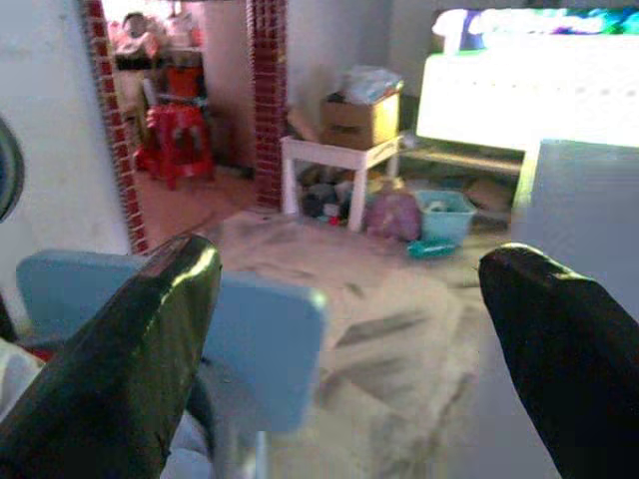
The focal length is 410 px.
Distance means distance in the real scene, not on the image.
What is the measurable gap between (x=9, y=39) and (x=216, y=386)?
3.478 ft

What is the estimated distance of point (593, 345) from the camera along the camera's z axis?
0.204 feet

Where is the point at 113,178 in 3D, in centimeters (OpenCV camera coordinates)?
(-66.0, -18.4, 126.4)

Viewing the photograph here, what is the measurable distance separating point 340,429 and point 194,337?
99.8cm

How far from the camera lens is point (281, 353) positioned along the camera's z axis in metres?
0.418

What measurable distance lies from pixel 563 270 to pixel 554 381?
0.021 metres

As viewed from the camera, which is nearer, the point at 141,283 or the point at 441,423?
the point at 141,283

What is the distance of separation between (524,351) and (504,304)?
0.011m

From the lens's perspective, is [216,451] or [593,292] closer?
[593,292]

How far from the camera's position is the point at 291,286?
16.41 inches

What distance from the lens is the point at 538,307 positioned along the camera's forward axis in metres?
0.076

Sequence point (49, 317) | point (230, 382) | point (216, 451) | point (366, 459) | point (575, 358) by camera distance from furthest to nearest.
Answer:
point (366, 459) → point (49, 317) → point (230, 382) → point (216, 451) → point (575, 358)

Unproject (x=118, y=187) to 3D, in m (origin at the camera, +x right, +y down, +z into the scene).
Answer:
(-0.652, -0.158, 1.280)

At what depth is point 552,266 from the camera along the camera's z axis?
80 mm

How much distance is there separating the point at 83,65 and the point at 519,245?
51.95 inches

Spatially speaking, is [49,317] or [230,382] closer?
[230,382]

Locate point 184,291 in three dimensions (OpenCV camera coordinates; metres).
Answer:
(-0.026, 0.011, 0.076)

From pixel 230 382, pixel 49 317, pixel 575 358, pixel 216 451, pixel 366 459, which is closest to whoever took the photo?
pixel 575 358

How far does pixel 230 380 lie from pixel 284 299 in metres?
0.091

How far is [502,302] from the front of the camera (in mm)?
89

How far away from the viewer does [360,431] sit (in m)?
0.966

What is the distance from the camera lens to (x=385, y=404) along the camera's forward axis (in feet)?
3.388

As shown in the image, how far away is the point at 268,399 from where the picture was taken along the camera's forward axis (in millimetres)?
436
